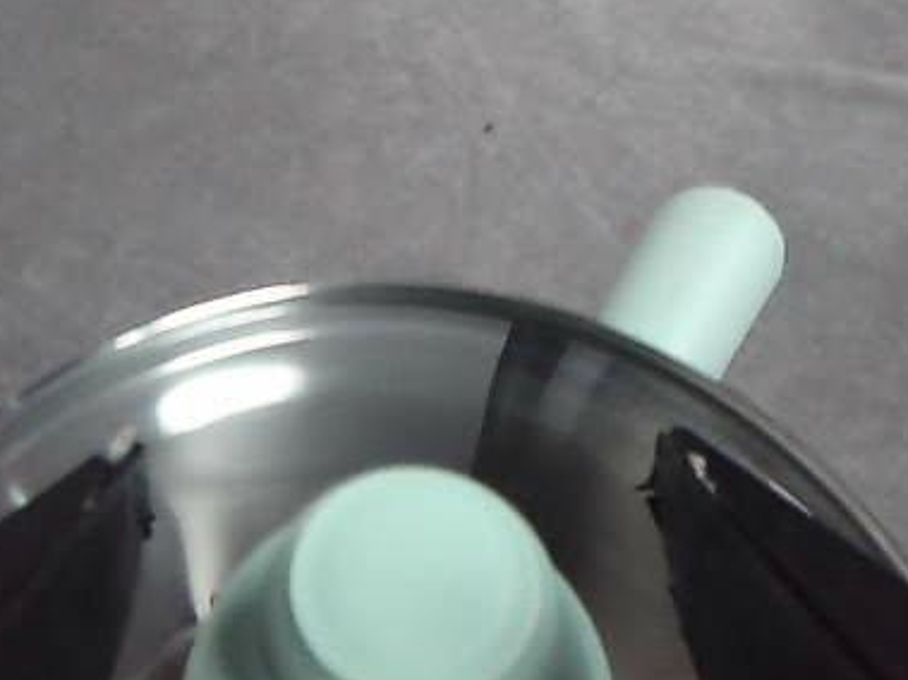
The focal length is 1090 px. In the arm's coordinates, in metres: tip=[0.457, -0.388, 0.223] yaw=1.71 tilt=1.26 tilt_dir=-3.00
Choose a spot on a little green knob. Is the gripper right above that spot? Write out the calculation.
Little green knob: at (415, 597)
Going straight down, the gripper lands at: (412, 468)
Offset right in the image ≈ 0.001 m
Offset up in the image ≈ -0.016 m
Image right, in the arm's axes = (cos(yaw), sin(yaw)) = (cos(1.71), sin(1.71)) = (-0.139, 0.990)
Image up, in the arm's axes = (-sin(yaw), cos(yaw)) = (-0.990, -0.139)
Move = offset right · image right + offset up · image up = 0.001 · (-0.139, 0.990) + (-0.016) · (-0.990, -0.139) = (0.016, 0.003) m
New position = tip + move = (0.457, -0.388) + (0.016, 0.003) = (0.473, -0.385) m
Distance to move = √(0.016² + 0.003²) = 0.016 m
Lined up (within 0.02 m)? 0.016 < 0.02, so yes
